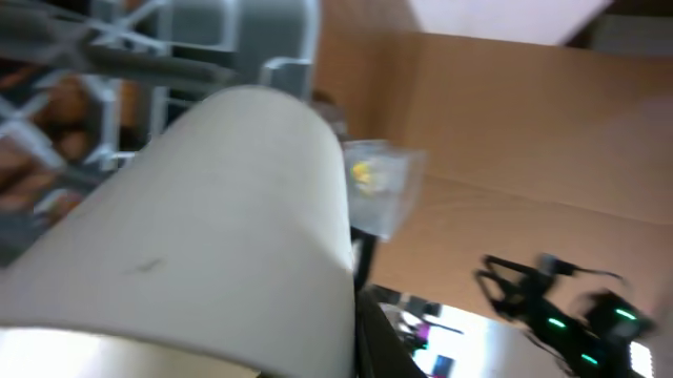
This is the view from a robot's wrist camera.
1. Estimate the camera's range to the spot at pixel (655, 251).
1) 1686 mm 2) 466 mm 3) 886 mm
3
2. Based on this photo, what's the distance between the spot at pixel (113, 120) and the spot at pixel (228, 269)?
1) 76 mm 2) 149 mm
2
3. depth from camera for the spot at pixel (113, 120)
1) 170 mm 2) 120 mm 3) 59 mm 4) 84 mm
1
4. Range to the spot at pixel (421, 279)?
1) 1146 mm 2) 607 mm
1
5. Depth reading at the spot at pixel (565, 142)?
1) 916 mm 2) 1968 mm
1
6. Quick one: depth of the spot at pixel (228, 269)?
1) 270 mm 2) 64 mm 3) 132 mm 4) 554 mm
2
